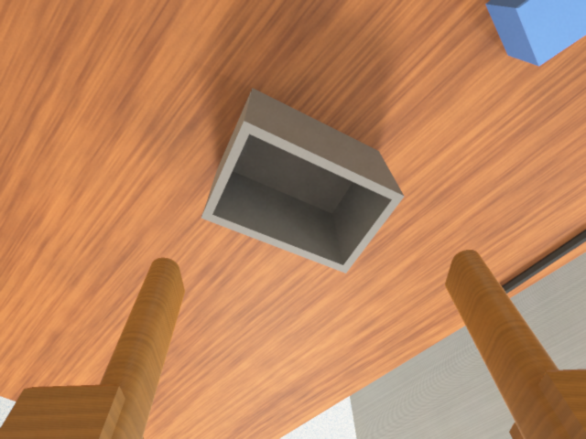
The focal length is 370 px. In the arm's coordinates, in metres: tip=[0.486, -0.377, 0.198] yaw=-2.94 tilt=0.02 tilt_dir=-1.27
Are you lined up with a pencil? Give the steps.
Pencil: at (546, 262)
Spot straight below the gripper: (298, 124)
Offset right in the image ≈ 0.198 m
Offset up in the image ≈ -0.116 m
Image right, in the arm's axes = (cos(yaw), sin(yaw)) = (cos(-2.94), sin(-2.94)) = (-0.980, -0.200)
Image up, in the arm's axes = (-sin(yaw), cos(yaw)) = (0.200, -0.980)
Move = offset right × image right + offset up × image up = 0.198 × (-0.980, -0.200) + (-0.116) × (0.200, -0.980) = (-0.217, 0.074) m
Goal = tip + move = (0.486, -0.377) + (-0.217, 0.074) = (0.269, -0.303) m
Distance to move = √((-0.217)² + 0.074²) = 0.229 m
Lined up (within 0.02 m)? 0.229 ≥ 0.02, so no
